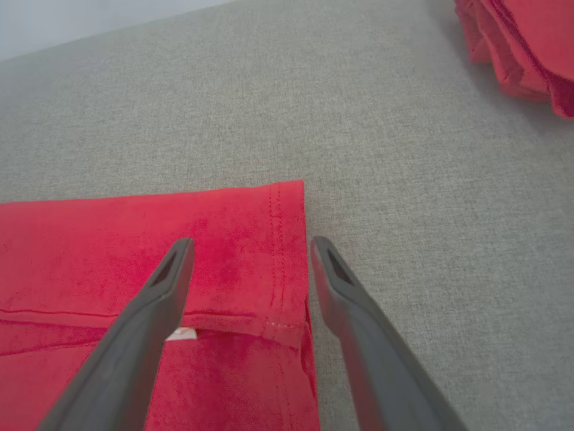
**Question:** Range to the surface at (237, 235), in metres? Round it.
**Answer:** about 0.16 m

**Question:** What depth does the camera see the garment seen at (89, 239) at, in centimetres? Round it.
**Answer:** about 17 cm

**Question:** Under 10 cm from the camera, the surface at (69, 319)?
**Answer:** no

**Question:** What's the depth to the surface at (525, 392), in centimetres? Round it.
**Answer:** about 13 cm

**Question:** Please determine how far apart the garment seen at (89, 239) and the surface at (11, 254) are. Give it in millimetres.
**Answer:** about 58 mm

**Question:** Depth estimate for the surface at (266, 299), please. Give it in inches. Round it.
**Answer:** about 6 in

